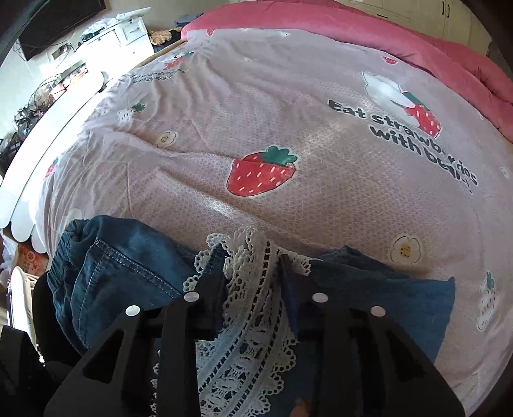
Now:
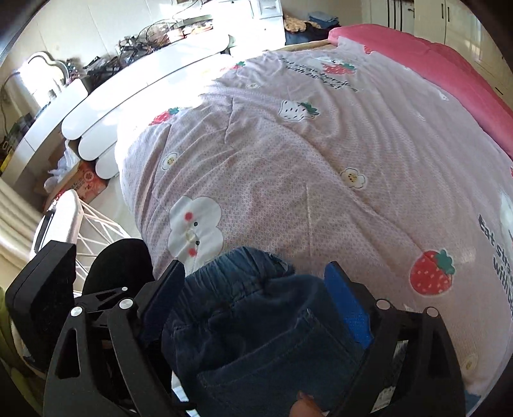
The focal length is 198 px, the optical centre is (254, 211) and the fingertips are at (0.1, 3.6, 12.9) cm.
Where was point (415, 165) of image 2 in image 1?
[227, 98]
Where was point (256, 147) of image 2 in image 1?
[99, 157]
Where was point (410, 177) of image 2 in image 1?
[221, 109]
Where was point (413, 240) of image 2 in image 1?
[225, 155]
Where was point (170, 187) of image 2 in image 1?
[57, 215]
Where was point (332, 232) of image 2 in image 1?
[144, 186]
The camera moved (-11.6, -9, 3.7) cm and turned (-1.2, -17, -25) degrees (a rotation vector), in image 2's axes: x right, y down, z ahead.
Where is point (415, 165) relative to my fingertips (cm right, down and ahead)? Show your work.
Same point in image 1: (227, 98)
Lens distortion: too large to triangulate
Depth by eye ~ 20.2 cm
Right of the camera ~ 22.5 cm
Down from the camera ~ -6.4 cm
Offset = (right, down, depth) - fingertips = (22.5, -6.4, 20.2) - (0.1, 3.6, 12.9) = (22.4, -10.0, 7.3) cm
Would the fingertips close on that exact spot? no
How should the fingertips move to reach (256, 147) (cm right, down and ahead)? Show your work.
Same point in image 1: (99, 157)
Lens distortion: too large to triangulate
Depth by eye ~ 25.5 cm
Right of the camera ~ 0.2 cm
Down from the camera ~ -8.5 cm
Offset = (right, down, depth) - fingertips = (0.2, -8.5, 25.5) - (0.1, 3.6, 12.9) = (0.1, -12.1, 12.6) cm
Would the fingertips close on that exact spot? no
